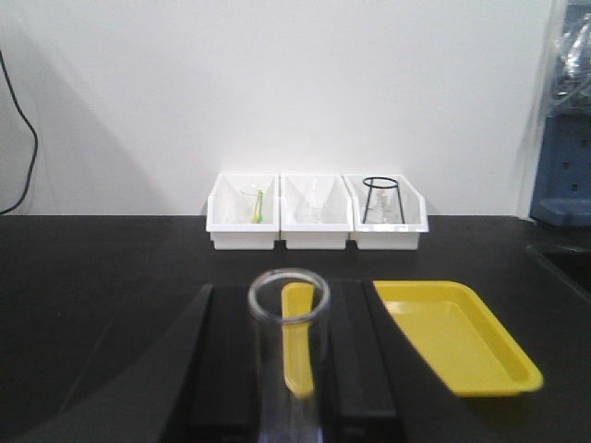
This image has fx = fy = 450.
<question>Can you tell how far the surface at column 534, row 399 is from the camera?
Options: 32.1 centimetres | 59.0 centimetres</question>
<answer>59.0 centimetres</answer>
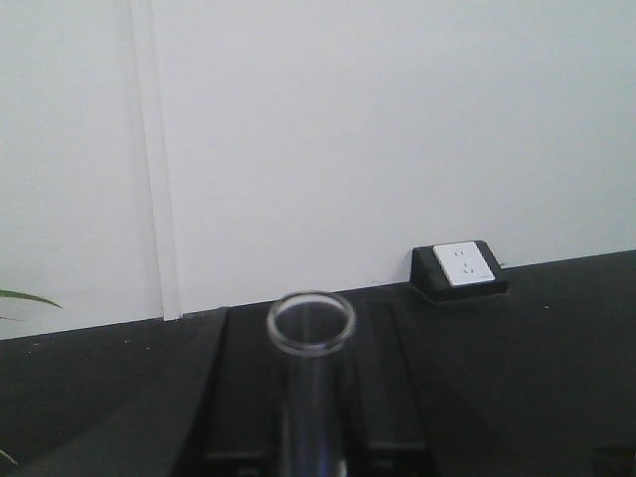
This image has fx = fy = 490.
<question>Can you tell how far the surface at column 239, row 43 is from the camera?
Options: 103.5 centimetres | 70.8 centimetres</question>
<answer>70.8 centimetres</answer>
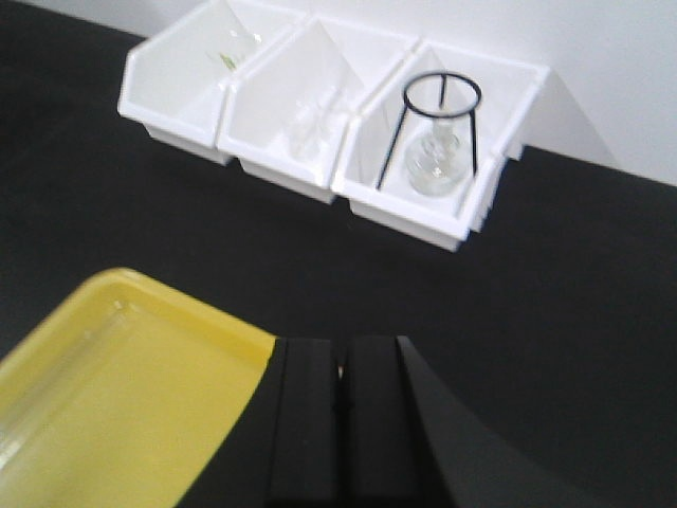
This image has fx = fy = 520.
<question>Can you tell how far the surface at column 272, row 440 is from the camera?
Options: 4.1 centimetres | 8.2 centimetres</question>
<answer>8.2 centimetres</answer>
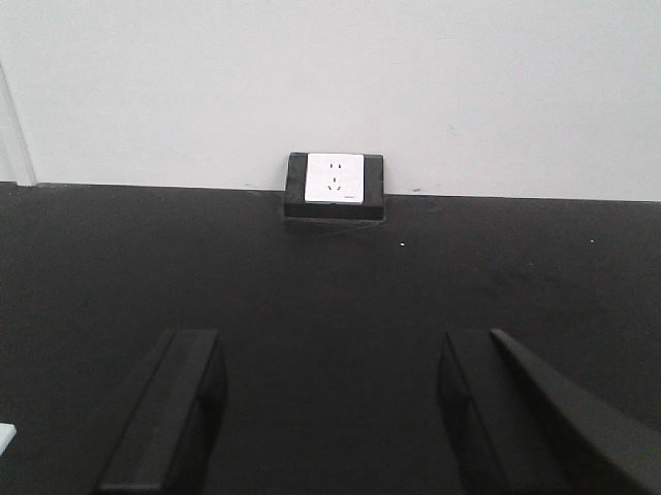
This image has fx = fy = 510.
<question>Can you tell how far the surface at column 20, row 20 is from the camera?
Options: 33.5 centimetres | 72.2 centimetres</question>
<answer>72.2 centimetres</answer>
